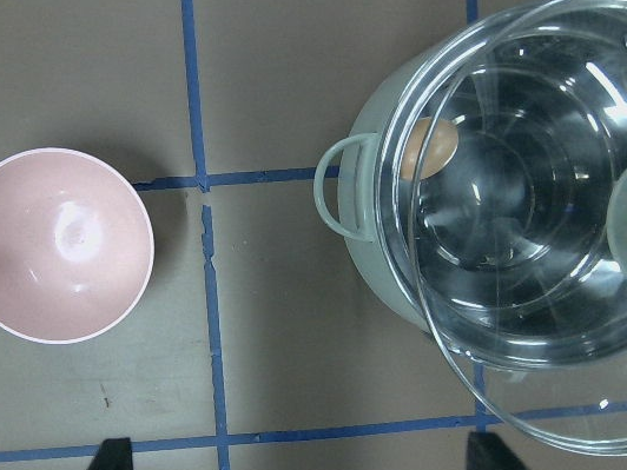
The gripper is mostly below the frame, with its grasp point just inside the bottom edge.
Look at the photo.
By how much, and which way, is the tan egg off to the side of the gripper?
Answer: 128 millimeters to the right.
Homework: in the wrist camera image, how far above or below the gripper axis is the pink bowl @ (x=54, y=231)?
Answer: 42 millimeters up.
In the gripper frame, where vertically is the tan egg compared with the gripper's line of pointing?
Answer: 113 millimeters up.
